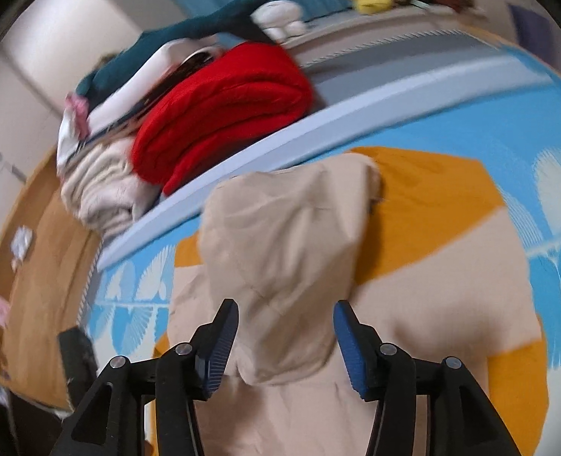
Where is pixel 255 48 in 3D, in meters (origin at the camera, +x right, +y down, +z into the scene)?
(-0.074, -0.519, 0.522)

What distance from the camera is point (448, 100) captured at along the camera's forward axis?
34.0 cm

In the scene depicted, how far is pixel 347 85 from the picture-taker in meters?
0.566

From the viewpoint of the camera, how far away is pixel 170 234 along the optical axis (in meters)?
0.594

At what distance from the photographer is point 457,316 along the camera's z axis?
0.183m

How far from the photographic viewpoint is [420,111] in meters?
0.365

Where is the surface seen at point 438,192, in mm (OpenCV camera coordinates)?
(218, -52, 268)

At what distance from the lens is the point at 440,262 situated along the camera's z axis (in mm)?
226

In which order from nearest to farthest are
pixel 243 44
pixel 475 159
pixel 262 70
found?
pixel 475 159, pixel 262 70, pixel 243 44

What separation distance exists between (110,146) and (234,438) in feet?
2.931

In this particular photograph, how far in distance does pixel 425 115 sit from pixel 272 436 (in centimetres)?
59.3

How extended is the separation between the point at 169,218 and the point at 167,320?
30.1 cm

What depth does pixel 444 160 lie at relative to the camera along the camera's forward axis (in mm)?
284

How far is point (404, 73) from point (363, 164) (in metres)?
0.461

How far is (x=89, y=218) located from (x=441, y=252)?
1215 mm

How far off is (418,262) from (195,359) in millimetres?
258

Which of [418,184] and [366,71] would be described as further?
[366,71]

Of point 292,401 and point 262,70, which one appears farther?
point 262,70

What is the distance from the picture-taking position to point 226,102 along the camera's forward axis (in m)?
0.481

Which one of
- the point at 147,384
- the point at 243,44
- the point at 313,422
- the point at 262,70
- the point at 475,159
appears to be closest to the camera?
the point at 147,384

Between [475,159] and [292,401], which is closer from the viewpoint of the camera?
[292,401]

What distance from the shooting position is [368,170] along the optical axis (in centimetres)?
29.2

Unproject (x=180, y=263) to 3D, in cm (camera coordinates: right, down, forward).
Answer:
(-20.4, 7.0, 44.3)
